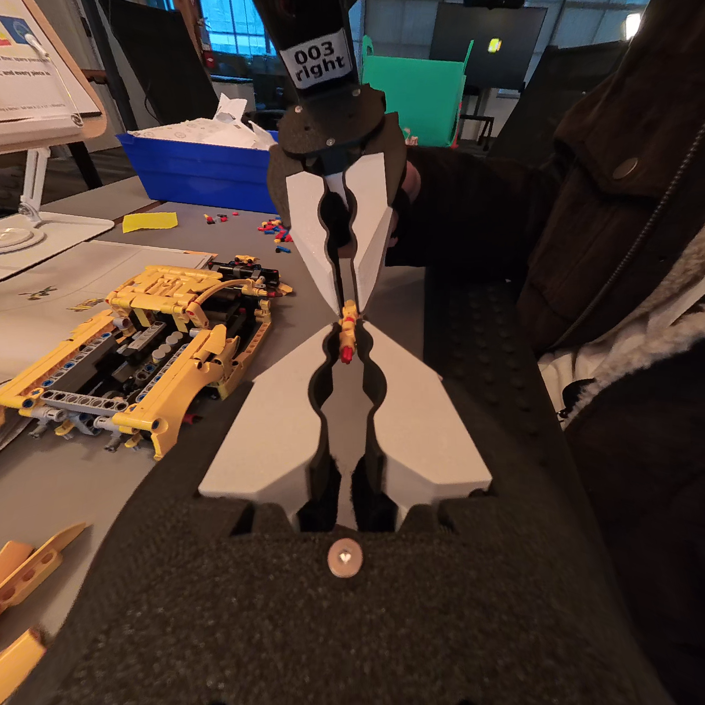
Can you tell if the point at x=343, y=28 is more than 300 mm away from the camera? Reply YES or NO.
NO
Can you tell if the point at x=282, y=481 is more than 150 mm away from the camera? Reply YES or NO.
NO
Can you tell if the point at x=238, y=257 is more than 200 mm away from the camera? Reply YES or NO.
YES
Can you tell if the point at x=68, y=97 is more than 200 mm away from the camera? Reply YES or NO.
YES
